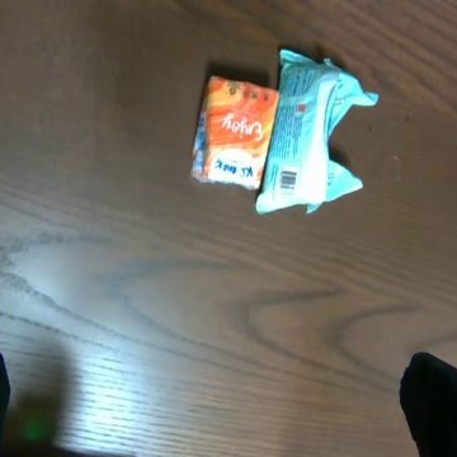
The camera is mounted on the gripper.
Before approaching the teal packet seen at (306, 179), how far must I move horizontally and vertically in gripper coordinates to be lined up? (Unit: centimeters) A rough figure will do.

8 centimeters right, then 3 centimeters down

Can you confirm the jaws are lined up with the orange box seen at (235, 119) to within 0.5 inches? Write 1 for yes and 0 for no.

0

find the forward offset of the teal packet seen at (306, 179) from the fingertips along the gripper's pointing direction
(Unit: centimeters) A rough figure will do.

23 centimeters

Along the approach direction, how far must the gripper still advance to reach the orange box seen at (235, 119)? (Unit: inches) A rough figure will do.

9 inches

